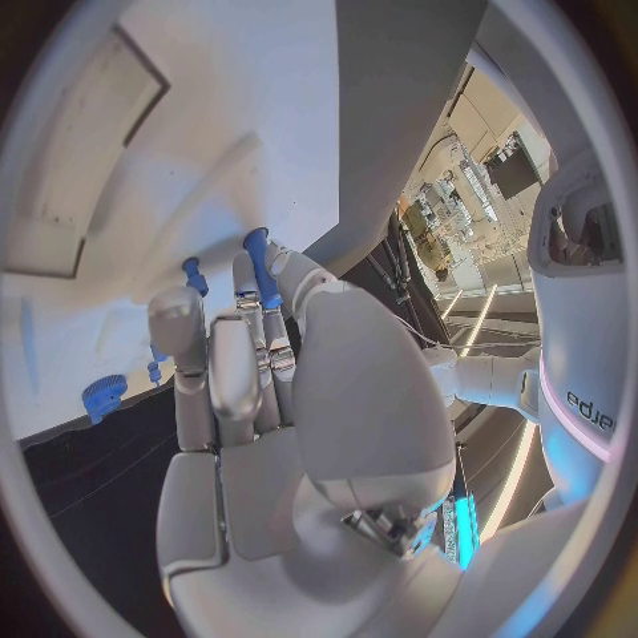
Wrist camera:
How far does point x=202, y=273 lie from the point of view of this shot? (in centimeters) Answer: 11.9 cm
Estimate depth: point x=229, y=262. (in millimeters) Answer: 134 mm
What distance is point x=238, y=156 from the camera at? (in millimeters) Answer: 68 mm
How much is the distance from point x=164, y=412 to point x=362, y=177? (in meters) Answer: 0.948 m
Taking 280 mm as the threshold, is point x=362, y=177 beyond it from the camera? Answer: no
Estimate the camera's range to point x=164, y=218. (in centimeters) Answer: 6.3 cm
